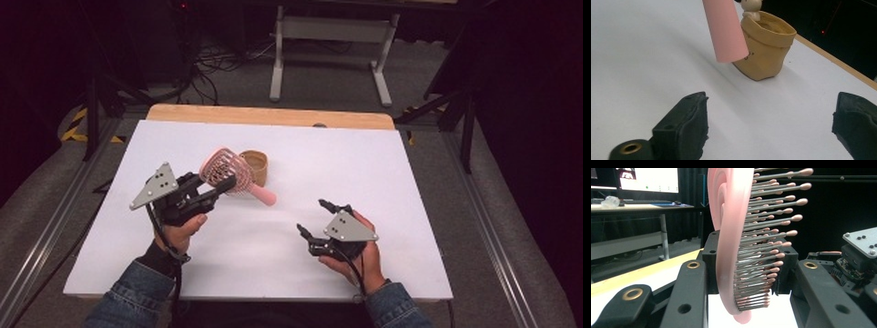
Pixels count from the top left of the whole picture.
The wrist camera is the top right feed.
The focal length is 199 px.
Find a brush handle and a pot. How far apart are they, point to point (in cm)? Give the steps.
Brush handle: at (721, 19), depth ≈ 17.2 cm
Pot: at (767, 46), depth ≈ 25.6 cm
Difference across the image ≈ 4.5 cm
Depth difference = 25.6 - 17.2 = 8.4 cm
Distance = sqrt(difference across the image^2 + depth difference^2) = sqrt(4.5^2 + 8.4^2) = 9.5 cm
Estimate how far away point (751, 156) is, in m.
0.19
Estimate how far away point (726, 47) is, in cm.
17.6
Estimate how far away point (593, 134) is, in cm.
15.9
